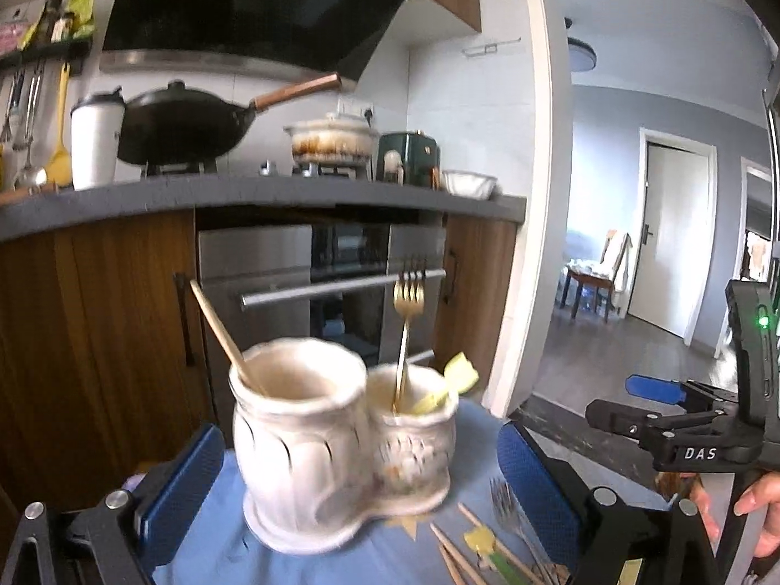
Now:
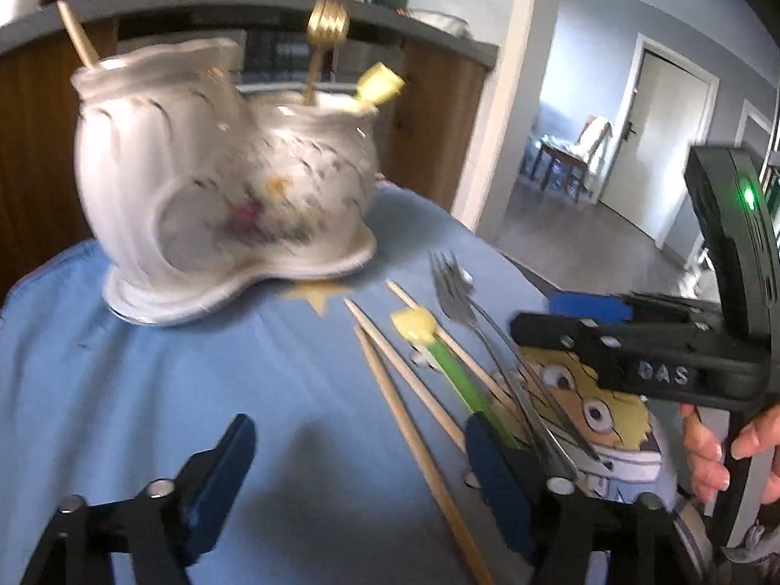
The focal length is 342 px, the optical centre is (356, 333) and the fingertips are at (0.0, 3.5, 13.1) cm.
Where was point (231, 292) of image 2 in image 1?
[355, 532]
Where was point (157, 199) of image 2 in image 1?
[320, 497]
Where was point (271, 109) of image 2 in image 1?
[391, 421]
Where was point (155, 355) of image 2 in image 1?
[297, 572]
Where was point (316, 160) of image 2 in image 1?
[421, 453]
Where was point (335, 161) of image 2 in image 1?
[433, 451]
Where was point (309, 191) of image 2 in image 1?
[415, 471]
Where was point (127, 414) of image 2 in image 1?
out of view
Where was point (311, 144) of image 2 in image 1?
[418, 442]
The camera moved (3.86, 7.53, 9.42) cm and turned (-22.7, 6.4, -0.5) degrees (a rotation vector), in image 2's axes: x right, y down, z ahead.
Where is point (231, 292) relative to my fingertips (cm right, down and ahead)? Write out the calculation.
In image 1: (355, 532)
Lens distortion: too large to triangulate
Estimated depth ≈ 18.1 cm
Right of the camera ≈ -7.0 cm
Down from the camera ≈ -2.3 cm
From the fingertips = (right, down, depth) − fingertips = (-7.0, -2.3, 18.1) − (0.0, 3.5, 13.1) = (-7.0, -5.8, 5.0) cm
Would the fingertips close on that exact spot? no
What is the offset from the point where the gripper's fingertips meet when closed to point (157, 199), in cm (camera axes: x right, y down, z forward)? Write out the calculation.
In image 1: (320, 497)
Lens distortion: too large to triangulate
Estimated depth ≈ 11.8 cm
Right of the camera ≈ -8.4 cm
Down from the camera ≈ -5.6 cm
From the fingertips = (right, down, depth) − fingertips = (-8.4, -5.6, 11.8) − (0.0, 3.5, 13.1) = (-8.4, -9.1, -1.3) cm
Would the fingertips close on that exact spot? no
